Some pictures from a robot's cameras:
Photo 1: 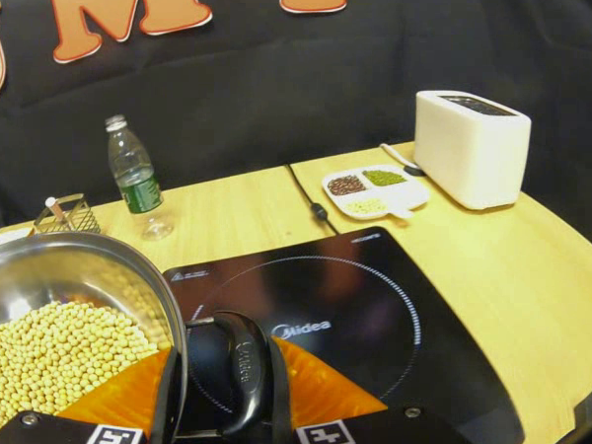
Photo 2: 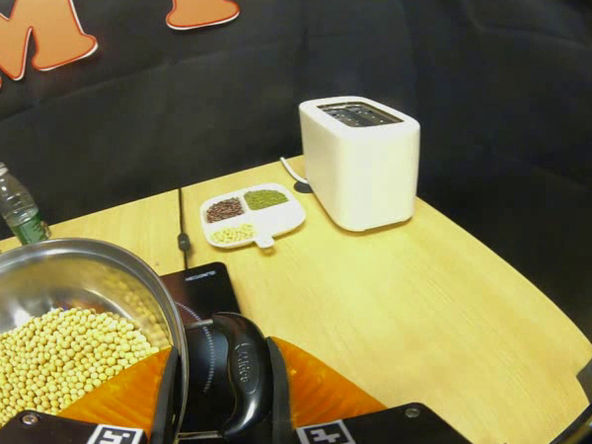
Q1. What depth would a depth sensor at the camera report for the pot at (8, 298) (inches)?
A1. Approximately 7in

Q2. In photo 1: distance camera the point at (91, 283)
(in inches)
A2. Approximately 8in

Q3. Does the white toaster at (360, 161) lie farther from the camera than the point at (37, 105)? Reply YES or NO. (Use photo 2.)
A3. NO

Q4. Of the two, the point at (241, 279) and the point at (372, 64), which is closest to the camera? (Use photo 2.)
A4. The point at (241, 279)

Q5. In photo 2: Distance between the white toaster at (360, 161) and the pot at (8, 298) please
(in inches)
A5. Approximately 15in

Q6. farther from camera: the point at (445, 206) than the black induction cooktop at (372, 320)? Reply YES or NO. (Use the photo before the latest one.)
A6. YES

